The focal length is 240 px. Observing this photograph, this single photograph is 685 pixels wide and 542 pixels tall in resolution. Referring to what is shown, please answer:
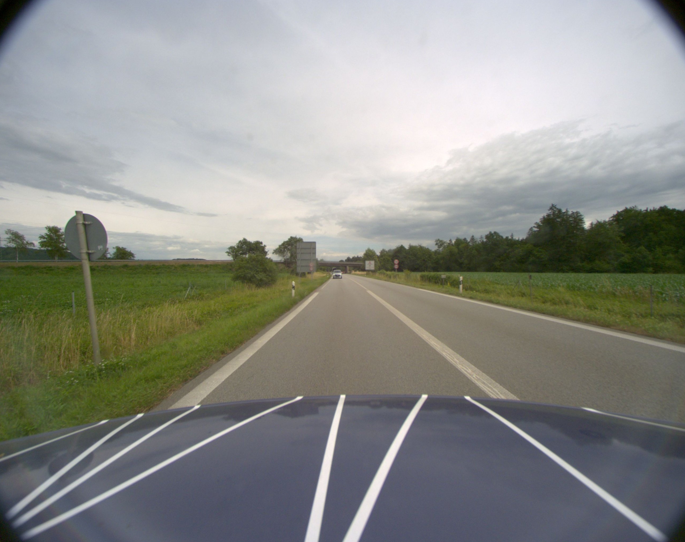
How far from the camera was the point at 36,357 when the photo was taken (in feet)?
17.0

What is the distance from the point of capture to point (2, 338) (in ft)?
20.4

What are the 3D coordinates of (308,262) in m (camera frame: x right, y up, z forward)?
(-5.35, 1.25, 38.18)

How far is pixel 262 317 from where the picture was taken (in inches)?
316

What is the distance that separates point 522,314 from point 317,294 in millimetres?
12045

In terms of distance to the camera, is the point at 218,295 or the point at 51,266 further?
the point at 51,266

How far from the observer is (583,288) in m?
17.2

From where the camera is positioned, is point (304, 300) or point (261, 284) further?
point (261, 284)

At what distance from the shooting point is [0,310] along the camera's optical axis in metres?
12.0

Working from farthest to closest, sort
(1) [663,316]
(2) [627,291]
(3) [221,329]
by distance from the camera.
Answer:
(2) [627,291]
(1) [663,316]
(3) [221,329]

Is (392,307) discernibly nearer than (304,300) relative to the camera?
Yes

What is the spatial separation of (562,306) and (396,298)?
8.03 meters

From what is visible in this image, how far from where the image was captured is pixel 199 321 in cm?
955

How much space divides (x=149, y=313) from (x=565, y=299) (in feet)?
65.8

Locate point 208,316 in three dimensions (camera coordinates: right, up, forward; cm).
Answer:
(-595, -203, 1077)

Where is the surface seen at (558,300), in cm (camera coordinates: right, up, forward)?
(1157, -160, 1293)

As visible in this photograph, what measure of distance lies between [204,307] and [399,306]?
9881mm

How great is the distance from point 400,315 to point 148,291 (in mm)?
22894

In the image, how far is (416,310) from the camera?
9.47 meters

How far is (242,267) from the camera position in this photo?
2540 cm

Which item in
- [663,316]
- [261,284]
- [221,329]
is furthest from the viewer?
[261,284]

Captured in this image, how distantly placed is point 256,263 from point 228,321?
59.8 ft

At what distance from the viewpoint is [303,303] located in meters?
12.7
